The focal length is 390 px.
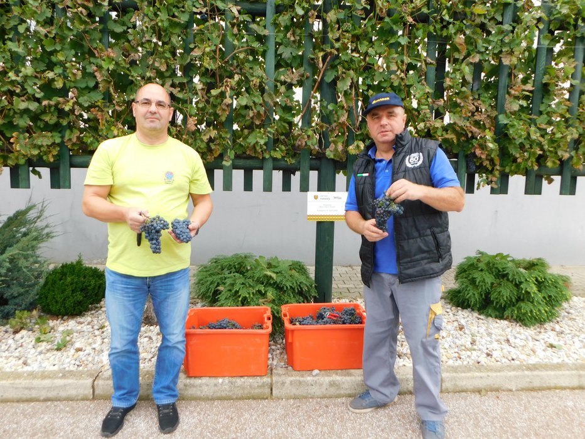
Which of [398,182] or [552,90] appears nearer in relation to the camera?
[398,182]

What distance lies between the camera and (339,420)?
8.09ft

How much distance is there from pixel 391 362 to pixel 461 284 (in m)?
1.75

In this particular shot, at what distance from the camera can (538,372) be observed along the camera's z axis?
2824 mm

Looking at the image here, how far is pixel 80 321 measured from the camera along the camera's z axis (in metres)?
3.58

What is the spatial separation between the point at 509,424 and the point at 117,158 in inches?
112

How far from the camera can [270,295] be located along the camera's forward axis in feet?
10.5

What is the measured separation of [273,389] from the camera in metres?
2.69

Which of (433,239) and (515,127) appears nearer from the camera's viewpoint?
(433,239)

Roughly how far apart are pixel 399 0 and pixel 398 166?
1.75 metres

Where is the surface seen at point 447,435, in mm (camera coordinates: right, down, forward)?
(923, 1283, 2328)

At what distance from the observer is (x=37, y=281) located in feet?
11.8

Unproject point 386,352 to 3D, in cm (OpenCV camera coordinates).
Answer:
(61, 85, 251)

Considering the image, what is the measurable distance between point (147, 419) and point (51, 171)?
237 centimetres

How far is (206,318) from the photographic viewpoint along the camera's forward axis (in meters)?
3.00

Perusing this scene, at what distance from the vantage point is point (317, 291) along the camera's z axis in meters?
3.66

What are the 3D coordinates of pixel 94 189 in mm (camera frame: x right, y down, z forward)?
(-1097, -163, 2170)

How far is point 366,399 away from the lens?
101 inches

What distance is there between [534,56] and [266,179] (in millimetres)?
2627

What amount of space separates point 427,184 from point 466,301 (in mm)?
2192

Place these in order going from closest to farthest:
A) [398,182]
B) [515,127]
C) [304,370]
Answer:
[398,182]
[304,370]
[515,127]

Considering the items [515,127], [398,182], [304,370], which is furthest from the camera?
[515,127]

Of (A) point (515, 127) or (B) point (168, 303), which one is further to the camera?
(A) point (515, 127)
